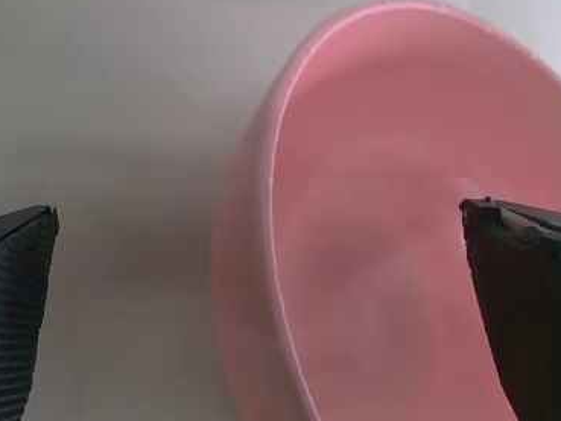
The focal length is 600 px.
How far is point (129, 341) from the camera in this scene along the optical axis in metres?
0.123

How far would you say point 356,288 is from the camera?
156 mm

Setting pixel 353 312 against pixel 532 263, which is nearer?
pixel 532 263

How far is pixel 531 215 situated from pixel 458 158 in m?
0.082

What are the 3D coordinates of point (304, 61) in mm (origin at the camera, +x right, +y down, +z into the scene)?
(4, -28, 111)

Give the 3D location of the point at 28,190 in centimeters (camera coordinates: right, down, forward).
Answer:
(-5.6, -0.4, 12.9)

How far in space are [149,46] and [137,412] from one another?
9.7 centimetres

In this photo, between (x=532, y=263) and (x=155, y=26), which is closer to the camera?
(x=532, y=263)

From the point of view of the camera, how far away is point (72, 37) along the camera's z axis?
149mm

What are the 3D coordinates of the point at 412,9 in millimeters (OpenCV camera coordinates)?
(29, -44, 133)

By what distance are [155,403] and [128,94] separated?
77 millimetres

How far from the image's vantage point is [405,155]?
0.167 meters

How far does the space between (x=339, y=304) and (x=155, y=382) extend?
50mm

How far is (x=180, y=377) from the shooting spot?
0.127 m

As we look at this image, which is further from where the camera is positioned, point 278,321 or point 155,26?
point 155,26

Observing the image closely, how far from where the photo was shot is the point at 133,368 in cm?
12.2

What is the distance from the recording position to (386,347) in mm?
153

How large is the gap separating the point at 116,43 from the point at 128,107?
2.0 cm

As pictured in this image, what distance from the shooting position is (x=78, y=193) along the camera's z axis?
134 mm

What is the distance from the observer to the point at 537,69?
157 mm
